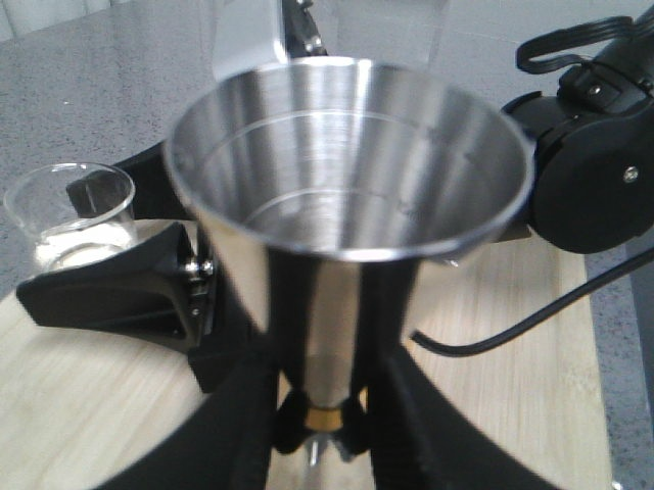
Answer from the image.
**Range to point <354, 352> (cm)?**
Estimated at 8.6cm.

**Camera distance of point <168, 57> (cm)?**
56.0cm or so.

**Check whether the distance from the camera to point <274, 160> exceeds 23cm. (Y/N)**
N

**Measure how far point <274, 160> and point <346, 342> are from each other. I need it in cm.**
Straight line: 4.5cm.

